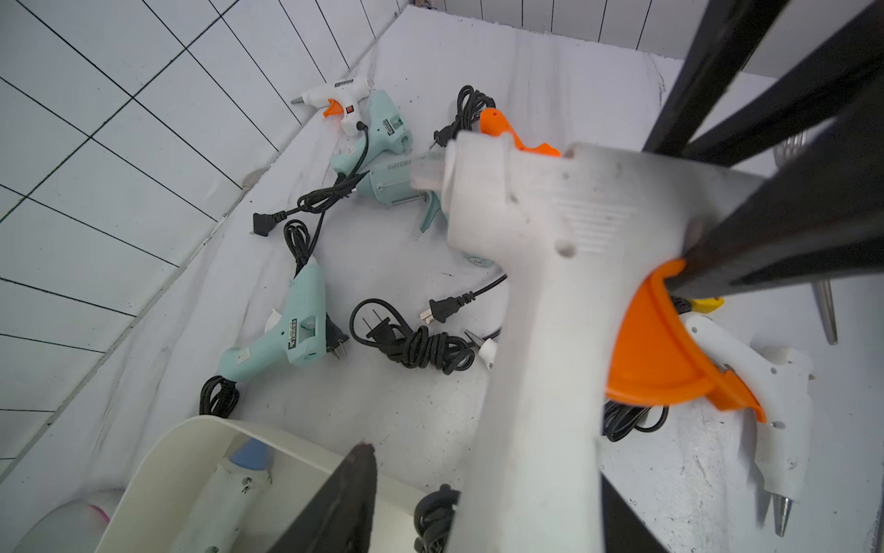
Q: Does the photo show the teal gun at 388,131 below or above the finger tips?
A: Above.
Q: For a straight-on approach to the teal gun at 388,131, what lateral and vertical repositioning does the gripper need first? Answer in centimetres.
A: Left 8.6 cm; up 6.5 cm.
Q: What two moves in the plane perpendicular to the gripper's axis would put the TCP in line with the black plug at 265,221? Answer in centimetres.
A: Left 23.6 cm; down 2.7 cm.
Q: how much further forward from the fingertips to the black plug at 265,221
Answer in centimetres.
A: 30.8 cm.
